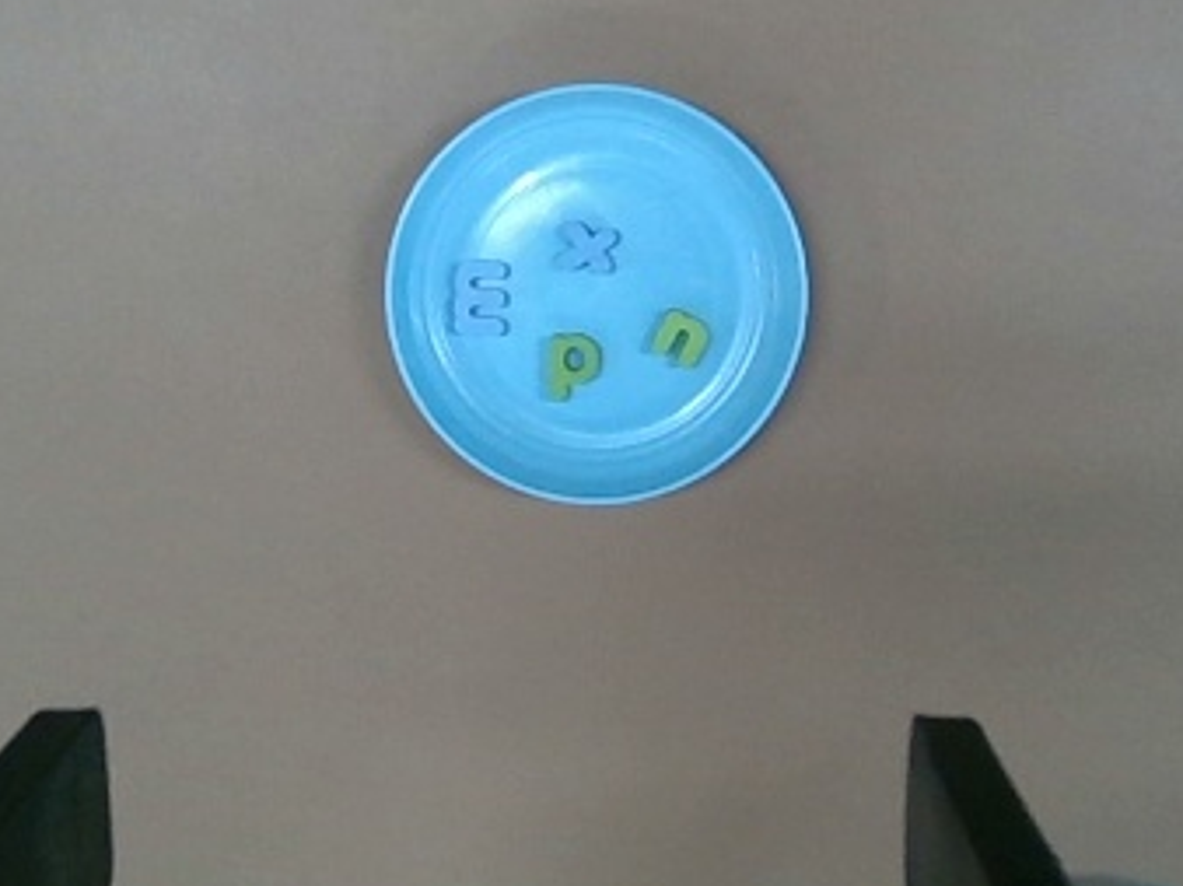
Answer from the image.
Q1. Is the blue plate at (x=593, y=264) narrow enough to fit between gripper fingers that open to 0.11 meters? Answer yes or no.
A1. no

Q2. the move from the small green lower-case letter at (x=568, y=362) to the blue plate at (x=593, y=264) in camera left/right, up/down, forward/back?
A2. right 0.012 meters / up 0.048 meters / back 0.001 meters

